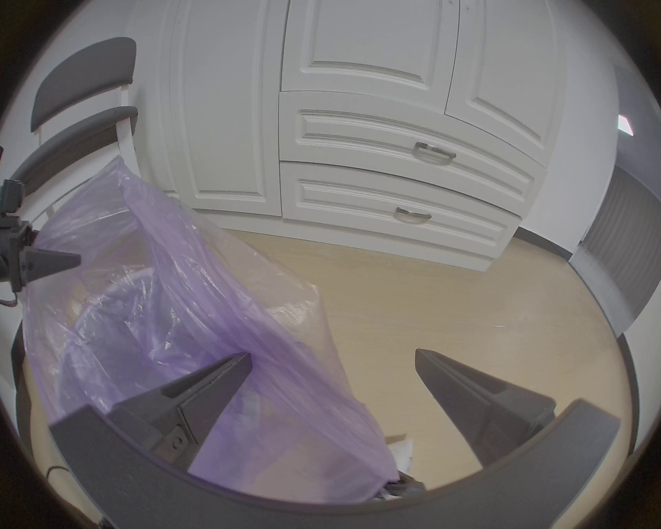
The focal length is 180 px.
Input: What depth does the camera see the spot at pixel column 391, row 313 at?
Output: 41.9cm
Input: What is the depth value of the spot at pixel column 355, row 320?
Output: 39.8cm
Input: Camera-wise, the spot at pixel column 410, row 236 or the spot at pixel column 324, row 145, which is closer?
Output: The spot at pixel column 324, row 145
Input: How far away does the spot at pixel column 329, row 237 sit from the point where this was shot?
Output: 59.5cm
Input: From this vantage point, how far off is the spot at pixel column 423, row 269?
Output: 56.0cm
Input: Can you tell how far the spot at pixel column 334, row 331 is from the camera?
Output: 37.3cm
